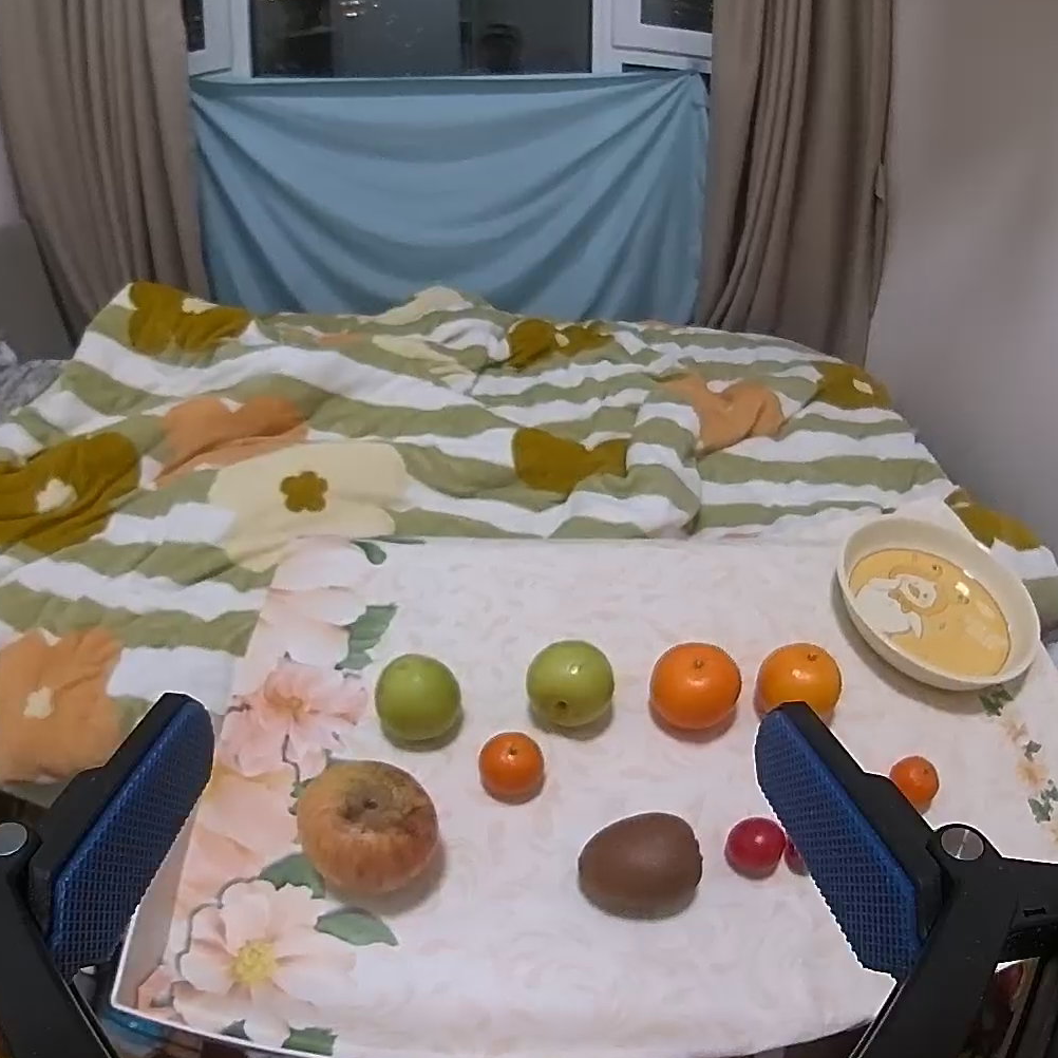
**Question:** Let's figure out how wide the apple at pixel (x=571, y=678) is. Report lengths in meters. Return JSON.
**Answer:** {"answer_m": 0.053}

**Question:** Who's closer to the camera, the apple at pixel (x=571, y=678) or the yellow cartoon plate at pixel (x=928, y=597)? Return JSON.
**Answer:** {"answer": "apple"}

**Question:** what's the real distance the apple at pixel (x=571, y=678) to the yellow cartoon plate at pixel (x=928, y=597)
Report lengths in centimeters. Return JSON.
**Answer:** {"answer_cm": 34.1}

